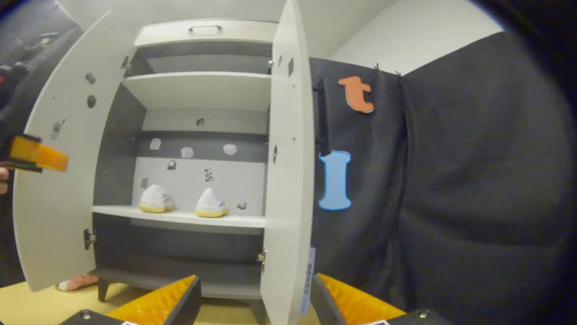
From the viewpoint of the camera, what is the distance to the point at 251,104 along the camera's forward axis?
0.76 meters

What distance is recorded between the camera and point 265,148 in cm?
79.2

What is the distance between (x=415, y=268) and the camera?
2.660ft

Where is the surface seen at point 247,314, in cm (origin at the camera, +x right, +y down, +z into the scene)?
(-9.6, 47.2, 43.9)

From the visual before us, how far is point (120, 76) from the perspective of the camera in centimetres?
44.9

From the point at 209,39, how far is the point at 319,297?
0.78 meters

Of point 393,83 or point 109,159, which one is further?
point 393,83

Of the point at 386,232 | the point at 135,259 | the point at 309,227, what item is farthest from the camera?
the point at 386,232

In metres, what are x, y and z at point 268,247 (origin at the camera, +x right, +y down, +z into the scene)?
(-0.036, 0.189, 0.389)

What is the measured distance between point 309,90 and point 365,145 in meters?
0.91

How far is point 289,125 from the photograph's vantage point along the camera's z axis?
12.33 inches

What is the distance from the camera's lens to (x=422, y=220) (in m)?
0.88

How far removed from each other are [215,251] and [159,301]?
626 millimetres

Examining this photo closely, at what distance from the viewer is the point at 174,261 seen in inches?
20.66

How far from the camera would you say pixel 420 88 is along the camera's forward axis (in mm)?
1069

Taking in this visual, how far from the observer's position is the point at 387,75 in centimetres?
122.8

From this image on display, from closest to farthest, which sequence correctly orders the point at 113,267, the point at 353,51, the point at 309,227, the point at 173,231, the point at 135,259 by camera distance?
the point at 309,227
the point at 113,267
the point at 135,259
the point at 173,231
the point at 353,51

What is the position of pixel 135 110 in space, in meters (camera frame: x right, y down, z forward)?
(-0.542, -0.242, 0.617)

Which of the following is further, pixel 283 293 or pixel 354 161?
pixel 354 161

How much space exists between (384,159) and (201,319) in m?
1.10

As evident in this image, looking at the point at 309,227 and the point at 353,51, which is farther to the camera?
the point at 353,51

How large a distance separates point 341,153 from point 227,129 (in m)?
0.56

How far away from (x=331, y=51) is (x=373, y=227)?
99.53 inches
